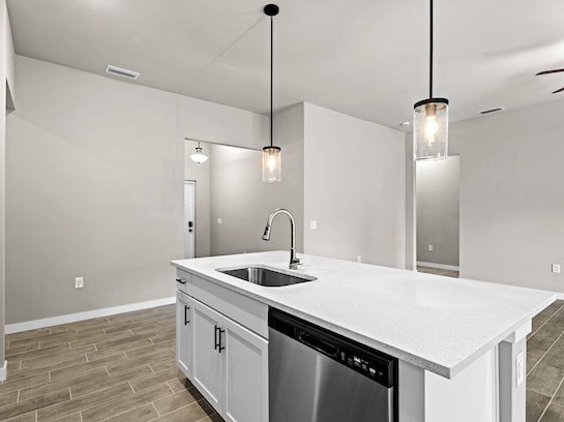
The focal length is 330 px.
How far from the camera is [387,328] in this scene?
3.64 ft

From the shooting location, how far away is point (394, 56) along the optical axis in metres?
3.40

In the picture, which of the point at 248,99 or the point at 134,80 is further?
the point at 248,99

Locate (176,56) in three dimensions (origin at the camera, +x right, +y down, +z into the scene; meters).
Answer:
(-1.08, -1.58, 3.35)

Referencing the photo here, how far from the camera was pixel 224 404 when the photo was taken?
183 cm

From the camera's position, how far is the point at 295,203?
4.81 metres

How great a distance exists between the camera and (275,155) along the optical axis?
2.62 meters

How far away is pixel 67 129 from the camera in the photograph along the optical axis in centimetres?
358

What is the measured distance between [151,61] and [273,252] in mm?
2387

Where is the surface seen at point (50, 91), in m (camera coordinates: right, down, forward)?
(-2.48, -1.28, 3.47)

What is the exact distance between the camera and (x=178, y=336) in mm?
2391

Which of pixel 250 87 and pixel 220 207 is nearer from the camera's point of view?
pixel 250 87

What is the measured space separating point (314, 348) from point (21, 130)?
12.2ft

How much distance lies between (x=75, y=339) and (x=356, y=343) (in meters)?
3.15

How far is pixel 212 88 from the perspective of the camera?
4.22m

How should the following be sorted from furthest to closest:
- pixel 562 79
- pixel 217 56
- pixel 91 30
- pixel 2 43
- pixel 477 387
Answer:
1. pixel 562 79
2. pixel 217 56
3. pixel 91 30
4. pixel 2 43
5. pixel 477 387

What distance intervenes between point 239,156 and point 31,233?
364 cm

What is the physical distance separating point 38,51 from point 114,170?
4.43 ft

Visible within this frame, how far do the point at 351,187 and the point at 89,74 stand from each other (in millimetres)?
3966

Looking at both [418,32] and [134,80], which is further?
[134,80]

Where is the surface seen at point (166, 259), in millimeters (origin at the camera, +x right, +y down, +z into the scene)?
(-1540, 637, 4332)

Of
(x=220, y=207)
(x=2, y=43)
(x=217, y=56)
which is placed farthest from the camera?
(x=220, y=207)

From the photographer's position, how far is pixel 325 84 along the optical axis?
4.12 meters
